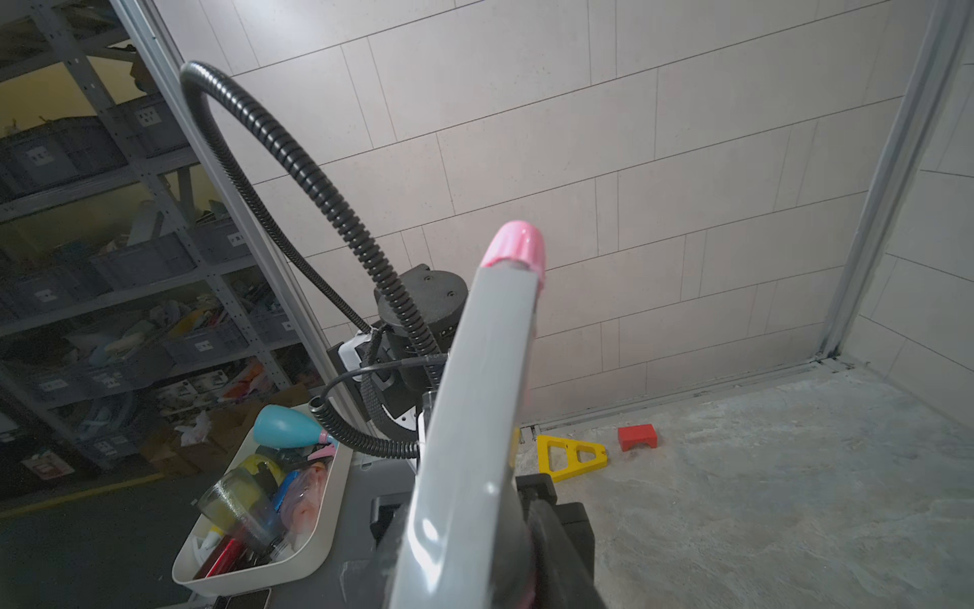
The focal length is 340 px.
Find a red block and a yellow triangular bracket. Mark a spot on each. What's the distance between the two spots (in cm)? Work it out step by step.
Red block: pixel (640, 434), depth ≈ 62.2 cm
Yellow triangular bracket: pixel (573, 447), depth ≈ 65.2 cm
Difference in the image plane ≈ 11.9 cm
Depth difference = 65.2 - 62.2 = 3.0 cm
Total distance = √(difference in the image plane² + depth difference²) = √(11.9² + 3.0²) = 12.3 cm
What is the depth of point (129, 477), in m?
2.25
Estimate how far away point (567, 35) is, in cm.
45.8
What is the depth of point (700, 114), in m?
0.51
